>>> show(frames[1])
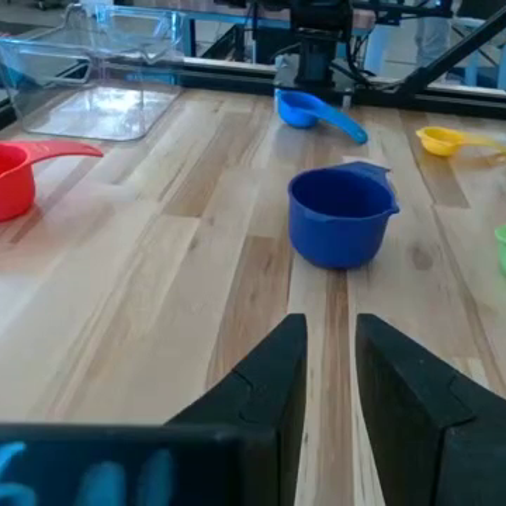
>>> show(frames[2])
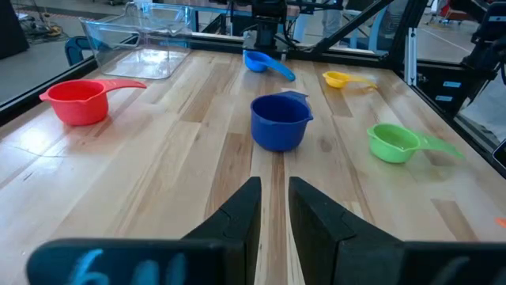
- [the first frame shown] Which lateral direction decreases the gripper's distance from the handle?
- left
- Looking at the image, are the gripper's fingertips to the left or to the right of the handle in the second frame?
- right
